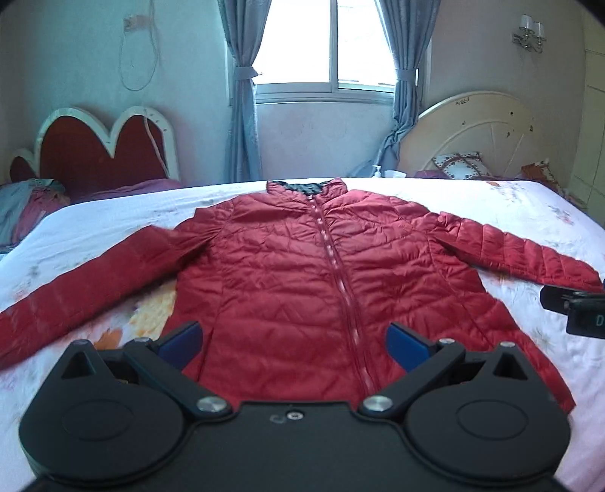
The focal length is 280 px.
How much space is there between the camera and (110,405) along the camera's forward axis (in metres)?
0.051

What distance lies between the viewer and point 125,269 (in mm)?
384

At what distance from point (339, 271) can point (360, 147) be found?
1.362 m

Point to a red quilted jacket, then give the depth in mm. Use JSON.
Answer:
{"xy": [302, 280], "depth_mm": 368}

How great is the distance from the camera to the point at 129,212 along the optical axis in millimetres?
588

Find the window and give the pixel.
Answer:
[324, 41]

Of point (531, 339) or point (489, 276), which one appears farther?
point (489, 276)

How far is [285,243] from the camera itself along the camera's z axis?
45.2 centimetres

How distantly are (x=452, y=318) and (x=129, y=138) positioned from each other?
1644 millimetres

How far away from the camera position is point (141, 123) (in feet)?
4.039

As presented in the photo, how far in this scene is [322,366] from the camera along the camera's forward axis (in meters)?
0.257

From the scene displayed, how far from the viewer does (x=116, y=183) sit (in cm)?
138.2

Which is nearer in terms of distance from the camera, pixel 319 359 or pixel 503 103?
pixel 319 359

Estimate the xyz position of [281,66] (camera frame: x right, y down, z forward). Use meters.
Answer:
(-0.086, -1.039, 1.287)

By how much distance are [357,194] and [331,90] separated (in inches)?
43.75

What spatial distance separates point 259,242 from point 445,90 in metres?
1.653

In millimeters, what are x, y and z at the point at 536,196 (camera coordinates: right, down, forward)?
(840, -211, 707)

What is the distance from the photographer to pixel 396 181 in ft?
2.424

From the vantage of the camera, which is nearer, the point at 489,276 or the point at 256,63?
the point at 489,276
